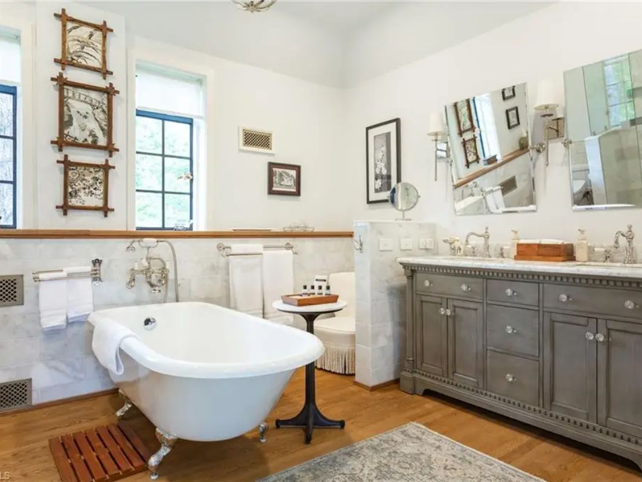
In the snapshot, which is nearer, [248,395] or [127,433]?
[248,395]

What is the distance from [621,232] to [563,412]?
3.58 feet

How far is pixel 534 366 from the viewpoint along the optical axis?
7.82 feet

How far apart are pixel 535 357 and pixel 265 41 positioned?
11.6ft

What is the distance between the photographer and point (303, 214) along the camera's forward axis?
176 inches

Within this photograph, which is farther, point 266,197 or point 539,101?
point 266,197

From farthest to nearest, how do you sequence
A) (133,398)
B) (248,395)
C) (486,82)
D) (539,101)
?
(486,82) > (539,101) > (133,398) > (248,395)

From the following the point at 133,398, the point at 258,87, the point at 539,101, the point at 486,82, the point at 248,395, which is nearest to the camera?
the point at 248,395

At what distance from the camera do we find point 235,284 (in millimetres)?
3562

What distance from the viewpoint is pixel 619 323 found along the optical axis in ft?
6.73

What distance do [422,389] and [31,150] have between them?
329 centimetres

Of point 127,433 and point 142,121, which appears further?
point 142,121

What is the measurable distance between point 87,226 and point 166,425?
1.91m

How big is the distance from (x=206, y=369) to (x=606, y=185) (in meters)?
2.55

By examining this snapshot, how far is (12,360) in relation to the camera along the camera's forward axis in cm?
279

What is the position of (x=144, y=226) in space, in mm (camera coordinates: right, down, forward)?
(-1523, -127, 3665)

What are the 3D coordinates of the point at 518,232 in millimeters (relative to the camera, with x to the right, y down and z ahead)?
(1433, -59, 3072)

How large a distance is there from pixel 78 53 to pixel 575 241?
3.76 metres

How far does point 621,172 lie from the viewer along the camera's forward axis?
253 cm

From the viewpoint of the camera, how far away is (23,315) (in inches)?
111

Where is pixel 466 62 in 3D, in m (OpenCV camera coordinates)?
(1.19, -1.46, 3.46)

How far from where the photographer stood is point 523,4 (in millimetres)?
3039

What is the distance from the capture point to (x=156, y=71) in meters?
3.65
